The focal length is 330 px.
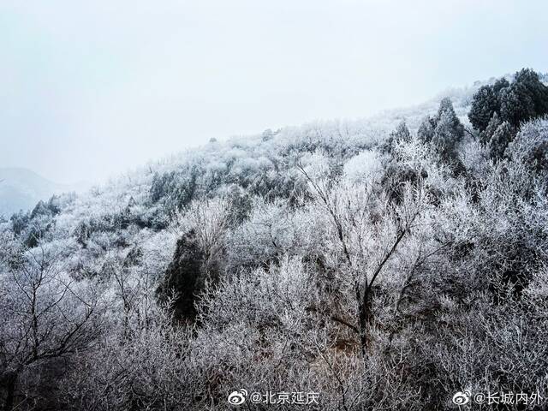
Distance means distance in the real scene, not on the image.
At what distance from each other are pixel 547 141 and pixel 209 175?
163 feet

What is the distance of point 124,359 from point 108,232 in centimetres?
4600

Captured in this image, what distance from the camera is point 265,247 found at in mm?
27219

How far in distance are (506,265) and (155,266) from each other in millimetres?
25492

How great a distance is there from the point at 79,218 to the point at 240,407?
215ft

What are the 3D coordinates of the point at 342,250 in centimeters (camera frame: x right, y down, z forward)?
(244, 161, 1181)

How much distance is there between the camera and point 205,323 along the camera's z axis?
612 inches

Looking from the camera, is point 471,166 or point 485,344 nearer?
point 485,344

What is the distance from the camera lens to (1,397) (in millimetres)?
12078

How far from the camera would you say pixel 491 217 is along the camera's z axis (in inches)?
612

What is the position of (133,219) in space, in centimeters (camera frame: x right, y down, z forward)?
(-2353, 236, 5509)

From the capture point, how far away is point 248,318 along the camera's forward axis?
1620 cm

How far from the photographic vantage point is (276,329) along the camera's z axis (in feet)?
49.9

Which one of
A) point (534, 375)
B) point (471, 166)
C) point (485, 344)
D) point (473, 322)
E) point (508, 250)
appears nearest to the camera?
point (534, 375)

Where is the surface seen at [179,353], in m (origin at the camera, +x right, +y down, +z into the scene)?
(-3.88, 6.05, 13.52)

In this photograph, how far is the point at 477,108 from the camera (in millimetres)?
31484

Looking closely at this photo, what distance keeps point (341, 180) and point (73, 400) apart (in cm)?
1256

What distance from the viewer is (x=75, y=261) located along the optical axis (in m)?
44.2

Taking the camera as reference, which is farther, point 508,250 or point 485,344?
point 508,250

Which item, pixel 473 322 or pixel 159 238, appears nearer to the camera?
pixel 473 322

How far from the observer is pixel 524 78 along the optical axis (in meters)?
29.0

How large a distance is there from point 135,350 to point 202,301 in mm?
5684

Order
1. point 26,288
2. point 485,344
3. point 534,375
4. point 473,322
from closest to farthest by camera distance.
point 534,375, point 485,344, point 473,322, point 26,288
